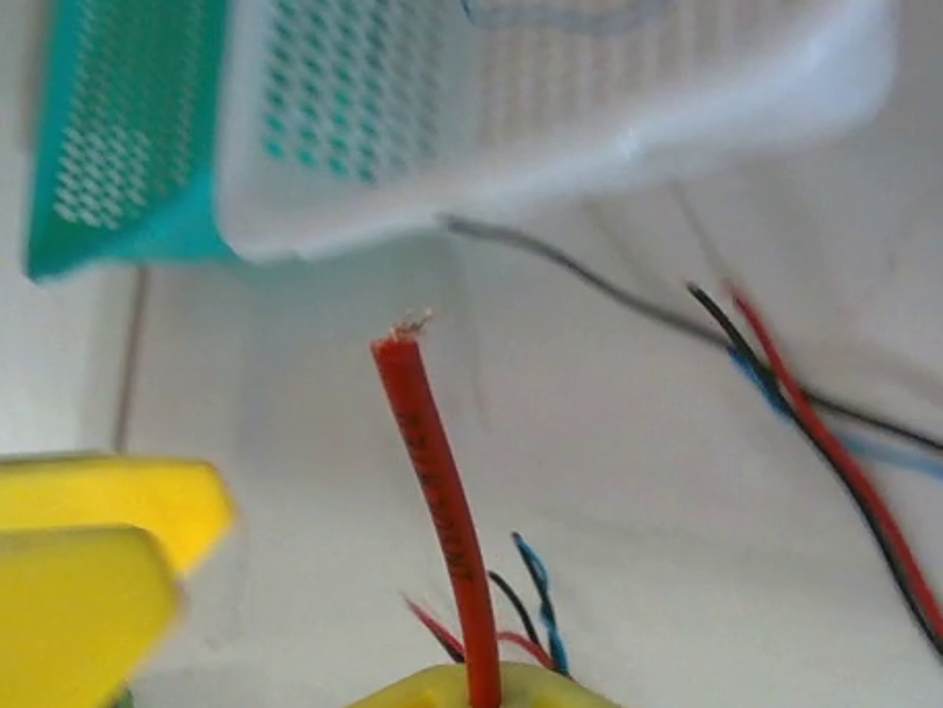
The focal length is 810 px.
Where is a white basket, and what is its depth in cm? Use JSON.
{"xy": [386, 110], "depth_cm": 36.4}
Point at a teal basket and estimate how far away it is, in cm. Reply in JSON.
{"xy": [124, 168], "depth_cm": 54.9}
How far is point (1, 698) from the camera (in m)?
0.09
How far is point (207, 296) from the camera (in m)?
0.56
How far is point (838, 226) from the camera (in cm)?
25.4
